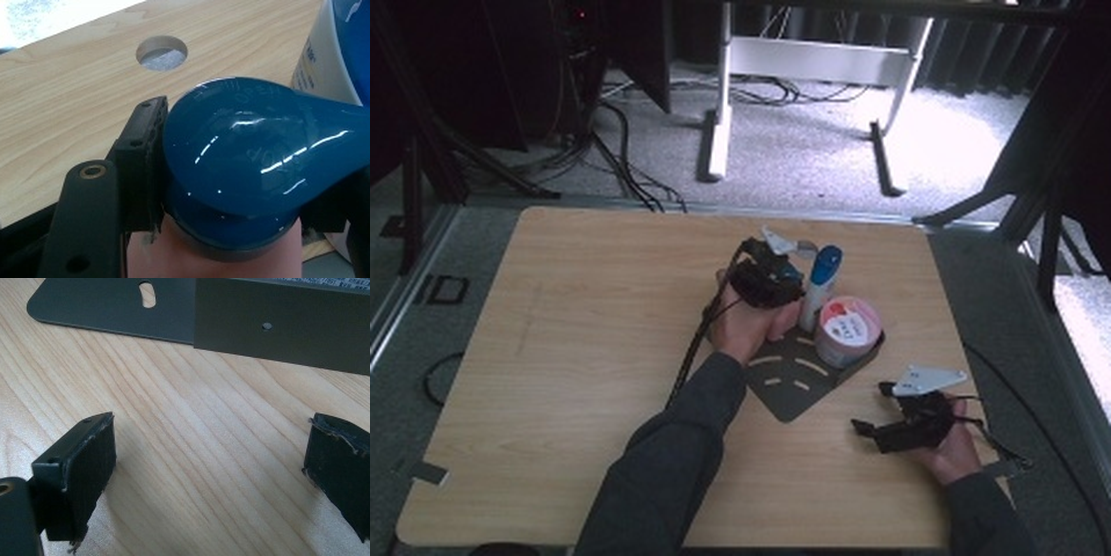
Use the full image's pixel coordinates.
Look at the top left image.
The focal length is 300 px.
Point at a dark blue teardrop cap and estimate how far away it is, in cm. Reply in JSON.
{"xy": [249, 136], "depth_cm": 6.9}
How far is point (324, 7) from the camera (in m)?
0.105
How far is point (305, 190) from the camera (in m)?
0.069
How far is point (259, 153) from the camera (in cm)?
6.8
